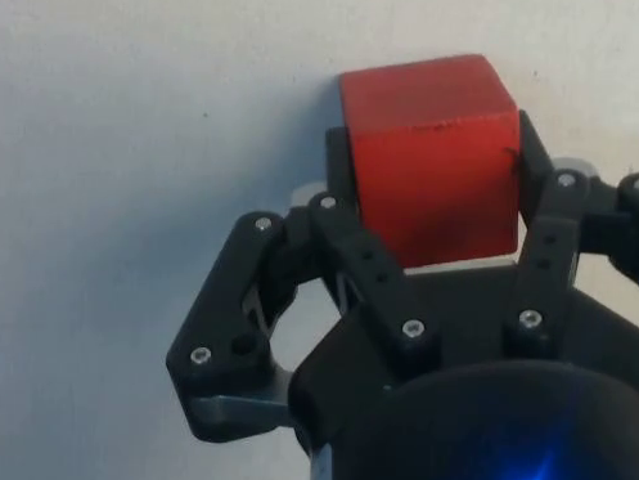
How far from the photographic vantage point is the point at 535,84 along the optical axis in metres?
0.268

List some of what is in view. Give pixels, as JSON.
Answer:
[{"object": "red cube", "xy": [431, 147]}]

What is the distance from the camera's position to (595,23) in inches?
10.18

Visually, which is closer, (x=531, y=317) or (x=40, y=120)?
(x=531, y=317)

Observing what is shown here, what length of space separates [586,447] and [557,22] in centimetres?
18.5

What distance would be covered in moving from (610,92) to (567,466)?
19.8 centimetres

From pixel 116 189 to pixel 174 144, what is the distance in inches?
1.04

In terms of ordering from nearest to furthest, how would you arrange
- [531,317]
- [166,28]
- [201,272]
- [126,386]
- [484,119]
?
[531,317] < [484,119] < [166,28] < [201,272] < [126,386]

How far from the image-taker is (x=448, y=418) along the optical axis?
114 mm

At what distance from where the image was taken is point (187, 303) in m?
0.300

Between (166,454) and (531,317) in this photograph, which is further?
(166,454)

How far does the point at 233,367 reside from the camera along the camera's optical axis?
0.491 feet

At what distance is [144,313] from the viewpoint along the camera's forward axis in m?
0.300

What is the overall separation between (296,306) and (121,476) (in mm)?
116

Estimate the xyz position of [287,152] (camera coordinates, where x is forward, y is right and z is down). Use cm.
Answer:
(27.1, -1.1, -3.0)

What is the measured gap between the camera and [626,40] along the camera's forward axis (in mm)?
263

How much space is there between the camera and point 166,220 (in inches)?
11.03

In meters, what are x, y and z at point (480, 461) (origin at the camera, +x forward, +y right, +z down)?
(0.106, 0.022, 0.030)
